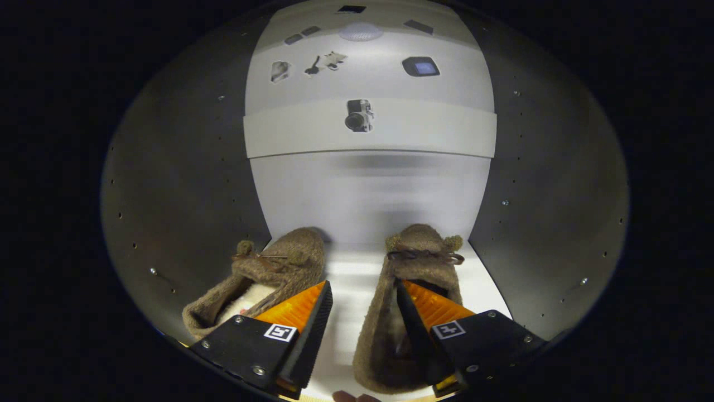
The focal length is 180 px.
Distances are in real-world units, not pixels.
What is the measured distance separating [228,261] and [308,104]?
22.6cm

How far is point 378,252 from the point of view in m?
0.243

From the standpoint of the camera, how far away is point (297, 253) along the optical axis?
152 millimetres

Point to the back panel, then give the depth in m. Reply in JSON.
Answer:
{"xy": [368, 195], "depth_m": 0.217}

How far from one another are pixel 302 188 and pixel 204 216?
12.5cm

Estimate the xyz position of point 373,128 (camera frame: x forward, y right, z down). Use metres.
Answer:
(0.174, 0.012, -0.095)

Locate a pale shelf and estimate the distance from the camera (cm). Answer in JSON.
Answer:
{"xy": [424, 128], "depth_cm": 16.9}

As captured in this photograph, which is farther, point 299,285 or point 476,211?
point 476,211

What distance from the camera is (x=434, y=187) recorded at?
0.206 metres

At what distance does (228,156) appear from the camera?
0.161 metres

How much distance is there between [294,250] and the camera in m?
0.161

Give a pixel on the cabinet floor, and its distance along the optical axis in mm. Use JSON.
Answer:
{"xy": [357, 279], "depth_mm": 201}

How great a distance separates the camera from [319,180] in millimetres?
210

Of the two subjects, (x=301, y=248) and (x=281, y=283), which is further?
(x=301, y=248)

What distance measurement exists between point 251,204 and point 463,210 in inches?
11.29

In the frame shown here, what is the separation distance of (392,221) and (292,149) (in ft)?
0.524

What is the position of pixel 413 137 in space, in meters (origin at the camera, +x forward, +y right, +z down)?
(0.176, 0.055, -0.086)

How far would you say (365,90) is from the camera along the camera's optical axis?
153mm

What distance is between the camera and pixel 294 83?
14.9 cm

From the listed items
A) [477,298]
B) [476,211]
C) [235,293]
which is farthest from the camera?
[476,211]
